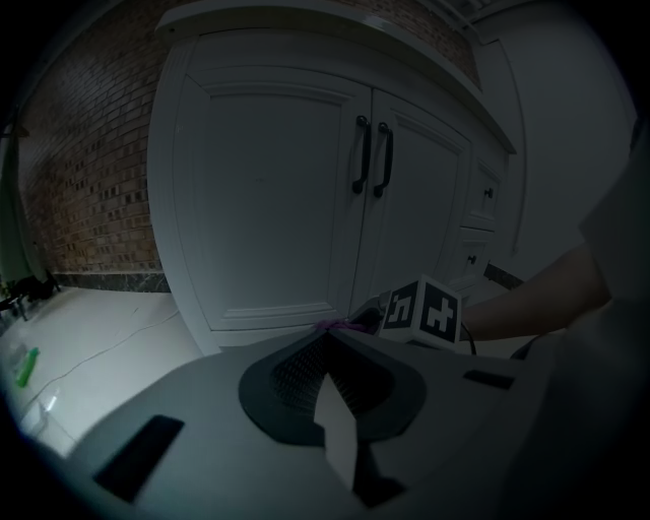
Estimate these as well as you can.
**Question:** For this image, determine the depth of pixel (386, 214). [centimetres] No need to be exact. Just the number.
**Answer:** 25

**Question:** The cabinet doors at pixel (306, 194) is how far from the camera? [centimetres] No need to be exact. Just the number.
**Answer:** 21

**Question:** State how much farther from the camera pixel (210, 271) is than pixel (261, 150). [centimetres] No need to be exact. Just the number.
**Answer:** 4

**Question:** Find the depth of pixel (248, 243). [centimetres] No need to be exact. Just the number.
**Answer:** 21

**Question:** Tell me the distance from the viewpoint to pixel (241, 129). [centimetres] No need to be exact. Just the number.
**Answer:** 15

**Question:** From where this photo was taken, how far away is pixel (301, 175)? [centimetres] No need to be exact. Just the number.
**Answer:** 20

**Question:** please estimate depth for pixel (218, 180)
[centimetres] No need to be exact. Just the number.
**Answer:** 17

